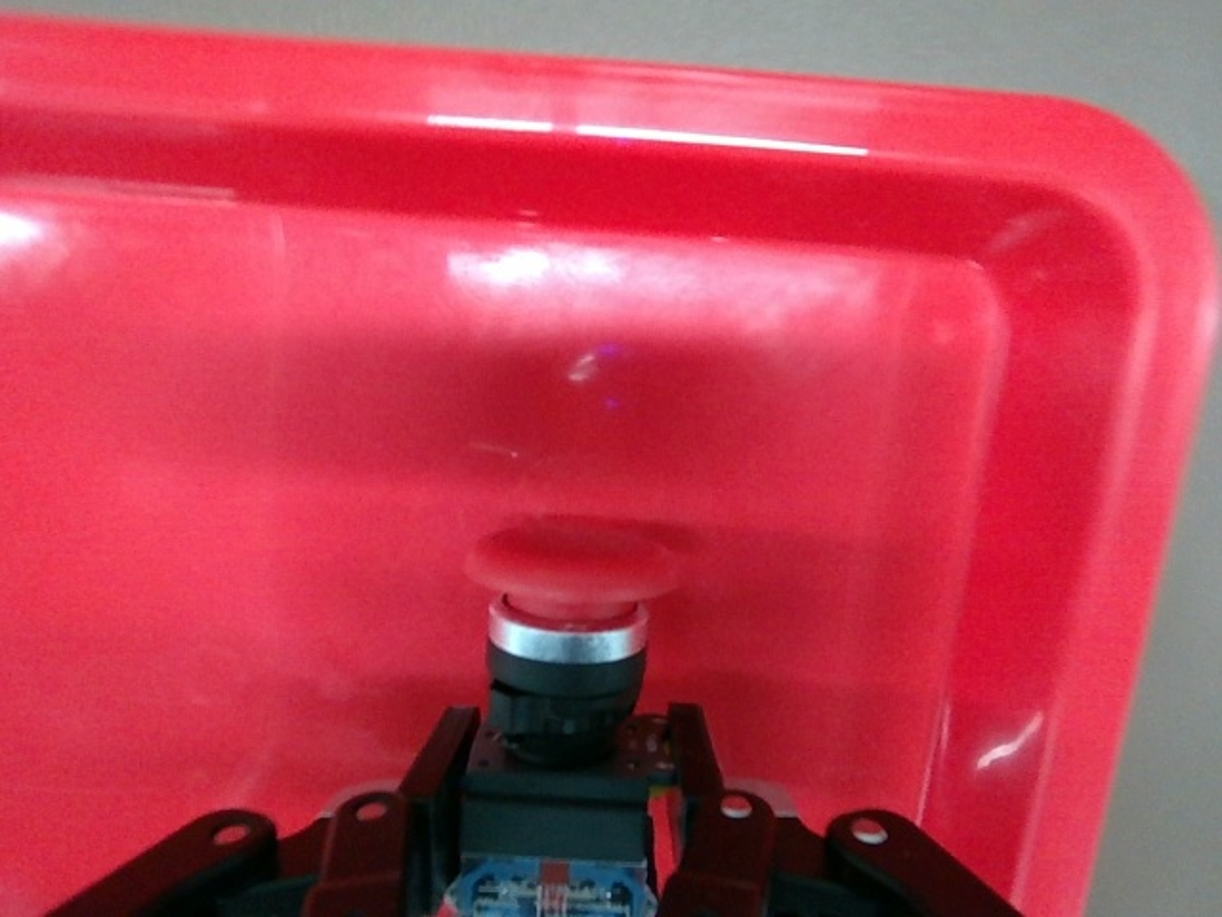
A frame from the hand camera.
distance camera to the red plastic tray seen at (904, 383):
0.16 meters.
